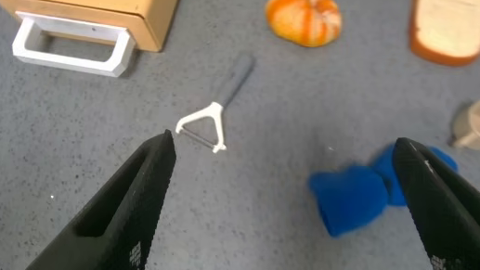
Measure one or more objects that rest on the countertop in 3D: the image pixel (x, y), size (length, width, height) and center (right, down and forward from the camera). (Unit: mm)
- vegetable peeler: [244, 63], [136, 67, 18], [-27, -51, 409] mm

